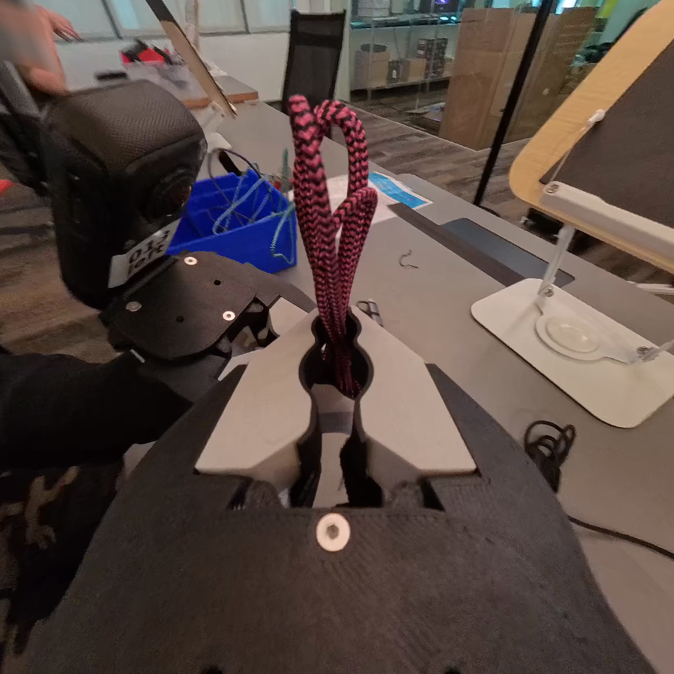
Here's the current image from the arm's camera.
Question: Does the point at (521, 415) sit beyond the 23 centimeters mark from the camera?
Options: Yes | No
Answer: Yes

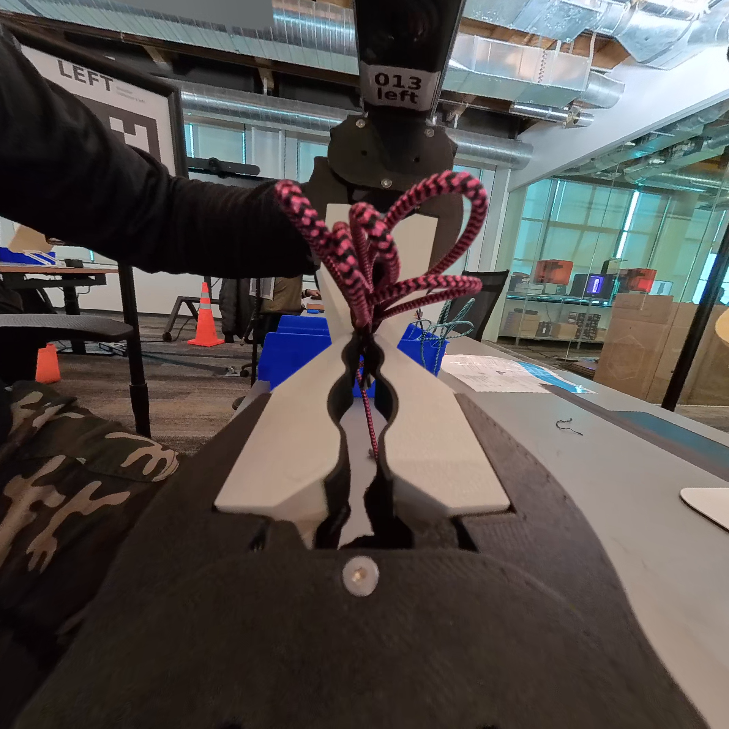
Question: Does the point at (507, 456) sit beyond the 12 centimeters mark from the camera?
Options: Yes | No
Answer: No

